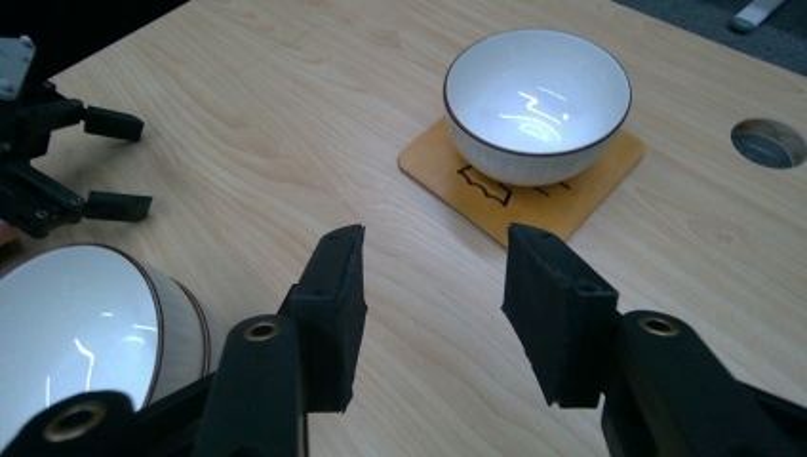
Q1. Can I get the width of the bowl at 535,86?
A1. 11.0 centimetres

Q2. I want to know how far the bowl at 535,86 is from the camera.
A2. 27.4 centimetres

